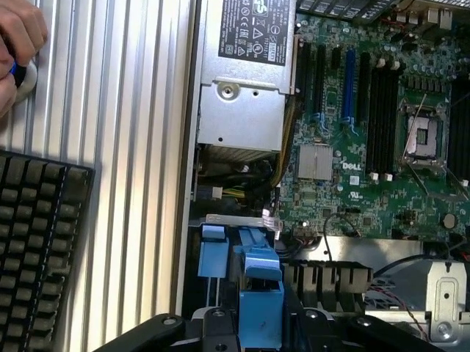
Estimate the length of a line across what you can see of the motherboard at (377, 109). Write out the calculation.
Actual size: about 29.1 cm
Endpoints: (373, 238), (380, 20)
Apparent size = sqrt((380 - 373)^2 + (238 - 20)^2) = 218 px
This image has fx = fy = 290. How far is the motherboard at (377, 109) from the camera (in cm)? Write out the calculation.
Depth = focal length * actual size / apparent size = 290 * 29.1 / 218 = 38.7 cm
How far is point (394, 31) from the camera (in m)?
0.38
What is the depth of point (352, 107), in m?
0.37
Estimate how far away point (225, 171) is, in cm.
35.1
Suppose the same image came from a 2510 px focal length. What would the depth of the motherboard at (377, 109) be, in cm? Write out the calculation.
Depth = focal length * actual size / apparent size = 2510 * 29.1 / 218 = 335.1 cm
